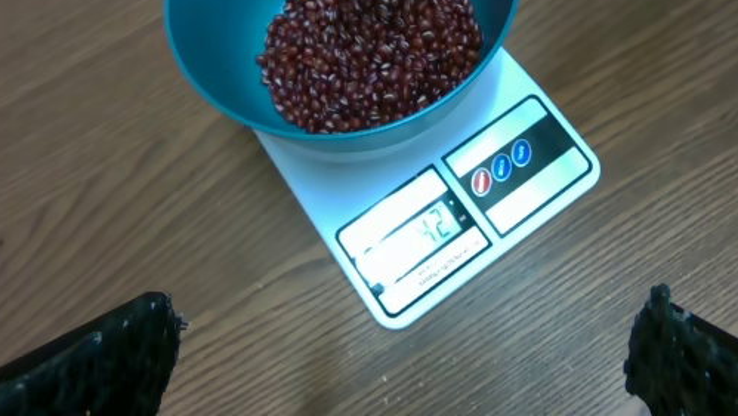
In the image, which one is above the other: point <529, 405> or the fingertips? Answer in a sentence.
The fingertips appear above point <529, 405> in the image.

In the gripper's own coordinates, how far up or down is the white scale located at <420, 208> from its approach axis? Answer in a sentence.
For the arm to point straight at the white scale located at <420, 208>, its up/down shift in the gripper frame is 73 mm down.

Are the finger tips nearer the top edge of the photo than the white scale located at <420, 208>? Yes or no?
No.

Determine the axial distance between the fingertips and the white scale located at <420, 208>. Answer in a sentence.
The forward offset of the white scale located at <420, 208> from the gripper's fingertips along the tool axis is 155 mm.

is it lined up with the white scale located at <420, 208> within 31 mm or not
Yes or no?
no

